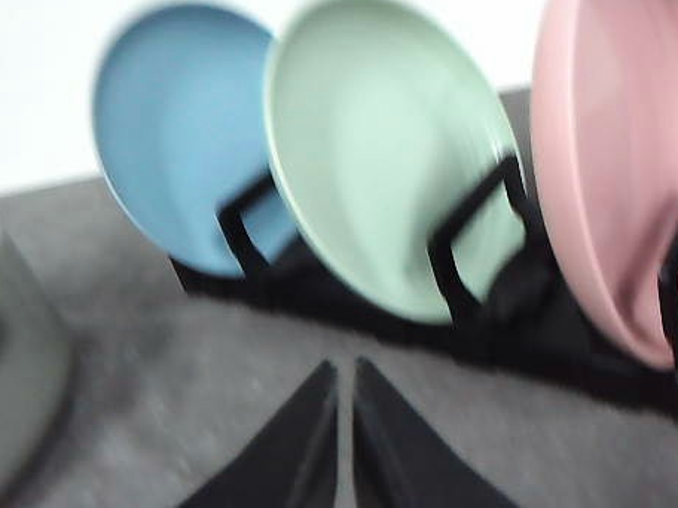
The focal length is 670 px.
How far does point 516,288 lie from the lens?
1.267 ft

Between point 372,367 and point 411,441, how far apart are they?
3.0 cm

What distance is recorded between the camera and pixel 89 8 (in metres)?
0.720

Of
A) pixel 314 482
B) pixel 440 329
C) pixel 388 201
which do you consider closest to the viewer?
pixel 314 482

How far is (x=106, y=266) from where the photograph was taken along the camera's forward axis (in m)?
0.595

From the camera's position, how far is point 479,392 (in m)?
0.354

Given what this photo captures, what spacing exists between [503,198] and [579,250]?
16.2cm

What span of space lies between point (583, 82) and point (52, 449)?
0.358m

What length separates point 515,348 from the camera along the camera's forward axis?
1.141ft

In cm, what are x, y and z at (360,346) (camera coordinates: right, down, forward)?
(1.3, 5.6, 41.0)

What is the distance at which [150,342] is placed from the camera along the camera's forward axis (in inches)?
18.68

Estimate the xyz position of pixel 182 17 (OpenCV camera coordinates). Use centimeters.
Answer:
(-11.3, -17.1, 47.9)

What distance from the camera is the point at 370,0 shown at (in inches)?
15.71

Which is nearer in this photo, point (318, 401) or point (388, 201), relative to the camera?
point (318, 401)

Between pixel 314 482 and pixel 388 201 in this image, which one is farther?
pixel 388 201

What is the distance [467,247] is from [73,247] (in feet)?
1.346

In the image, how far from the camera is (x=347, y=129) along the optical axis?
39.0 cm
